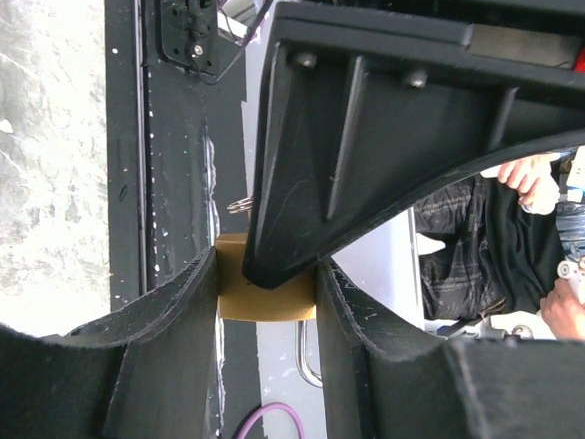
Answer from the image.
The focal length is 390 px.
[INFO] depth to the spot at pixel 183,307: 3.5 in
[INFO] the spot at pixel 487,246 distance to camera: 37.2 in
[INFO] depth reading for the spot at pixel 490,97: 3.9 in
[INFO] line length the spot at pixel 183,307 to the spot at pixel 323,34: 2.9 in
